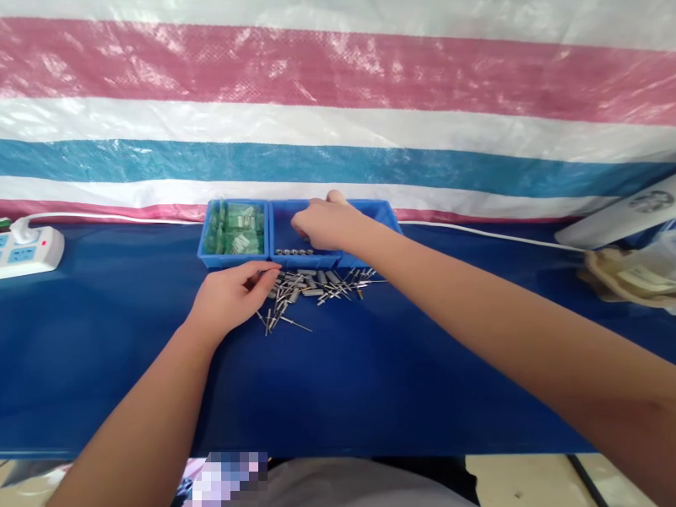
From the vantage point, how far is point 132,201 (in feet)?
1.16

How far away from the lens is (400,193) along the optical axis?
0.47m

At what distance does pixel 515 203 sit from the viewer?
50.7 cm

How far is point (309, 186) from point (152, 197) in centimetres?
24.8

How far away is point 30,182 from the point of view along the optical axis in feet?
0.98

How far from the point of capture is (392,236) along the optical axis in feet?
1.00

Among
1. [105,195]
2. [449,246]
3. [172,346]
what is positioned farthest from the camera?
[449,246]

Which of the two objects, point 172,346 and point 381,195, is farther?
point 381,195

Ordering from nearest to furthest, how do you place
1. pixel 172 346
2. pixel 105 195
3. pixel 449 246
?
pixel 172 346
pixel 105 195
pixel 449 246

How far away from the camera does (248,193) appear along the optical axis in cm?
40.2

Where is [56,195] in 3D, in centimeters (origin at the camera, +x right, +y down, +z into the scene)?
(-43.2, -12.2, 32.1)

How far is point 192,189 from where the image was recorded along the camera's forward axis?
0.37m

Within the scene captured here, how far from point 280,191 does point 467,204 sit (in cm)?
30.6

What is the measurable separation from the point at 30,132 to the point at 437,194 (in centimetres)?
56.0

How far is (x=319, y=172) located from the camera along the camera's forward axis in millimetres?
401

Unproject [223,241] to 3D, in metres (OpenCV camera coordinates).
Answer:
(-0.170, -0.024, 0.372)

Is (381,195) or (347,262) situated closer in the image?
(347,262)

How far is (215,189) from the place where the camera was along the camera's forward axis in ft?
1.26

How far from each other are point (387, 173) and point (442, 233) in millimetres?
204

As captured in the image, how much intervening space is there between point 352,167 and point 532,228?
417 mm

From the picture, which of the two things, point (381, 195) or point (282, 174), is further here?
point (381, 195)

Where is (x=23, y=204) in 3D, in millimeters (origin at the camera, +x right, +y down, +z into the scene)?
(-513, -111, 326)

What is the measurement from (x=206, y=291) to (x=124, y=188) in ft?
0.83
